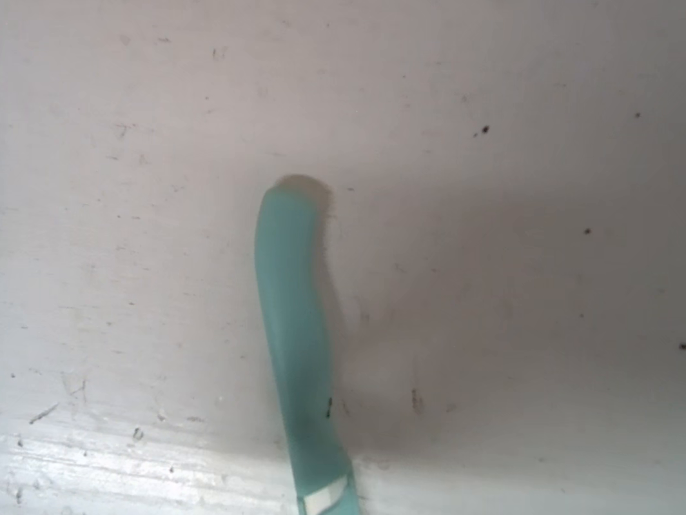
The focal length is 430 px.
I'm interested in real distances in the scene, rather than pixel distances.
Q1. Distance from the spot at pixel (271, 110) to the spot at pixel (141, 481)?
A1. 11.8 cm

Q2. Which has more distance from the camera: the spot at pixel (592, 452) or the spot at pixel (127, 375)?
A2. the spot at pixel (592, 452)

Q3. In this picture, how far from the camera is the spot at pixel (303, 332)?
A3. 13.5 cm

